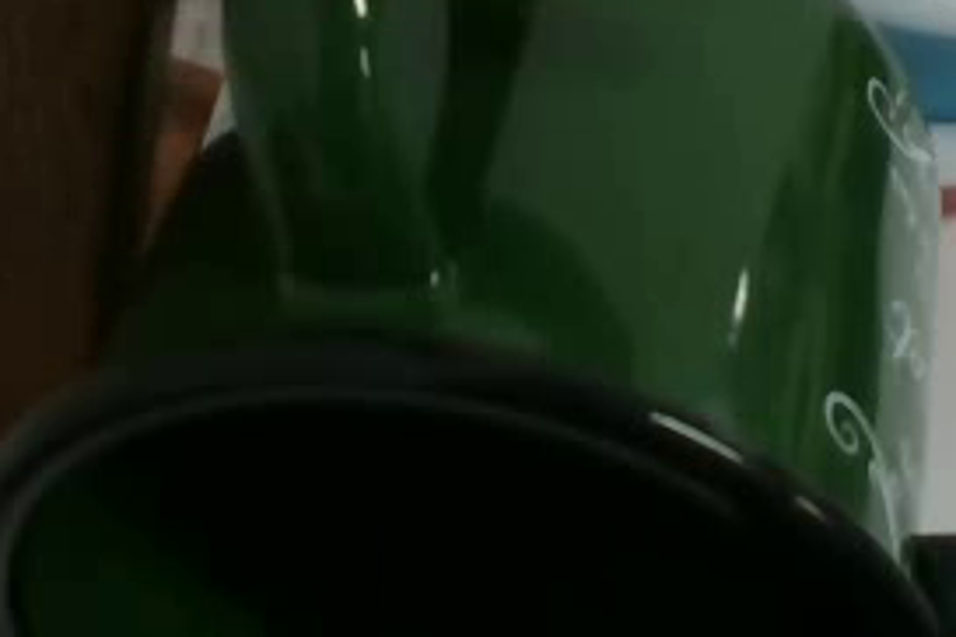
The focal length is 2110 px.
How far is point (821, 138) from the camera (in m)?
0.19
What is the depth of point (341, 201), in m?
0.15
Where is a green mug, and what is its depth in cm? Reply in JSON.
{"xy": [442, 509], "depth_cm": 22.4}
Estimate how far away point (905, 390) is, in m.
0.19
